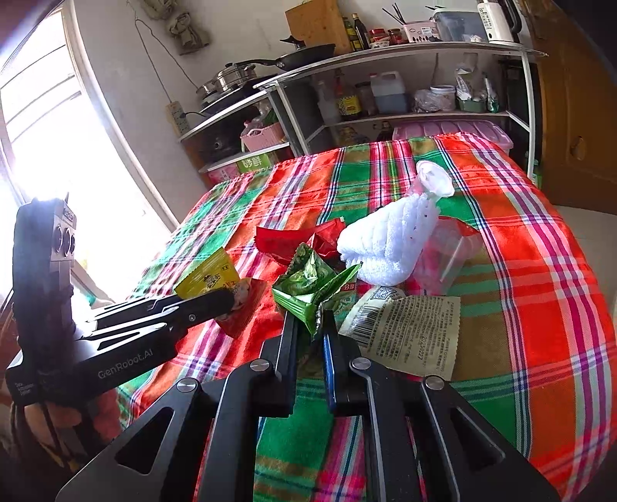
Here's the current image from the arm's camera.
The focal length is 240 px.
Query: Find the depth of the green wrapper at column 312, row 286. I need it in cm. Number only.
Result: 12.9
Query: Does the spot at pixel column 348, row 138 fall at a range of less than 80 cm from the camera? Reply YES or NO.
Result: NO
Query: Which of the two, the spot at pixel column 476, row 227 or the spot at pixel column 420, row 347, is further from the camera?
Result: spot at pixel column 476, row 227
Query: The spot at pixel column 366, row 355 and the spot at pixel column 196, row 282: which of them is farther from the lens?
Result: spot at pixel column 196, row 282
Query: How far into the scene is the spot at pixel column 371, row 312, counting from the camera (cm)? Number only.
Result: 14.2
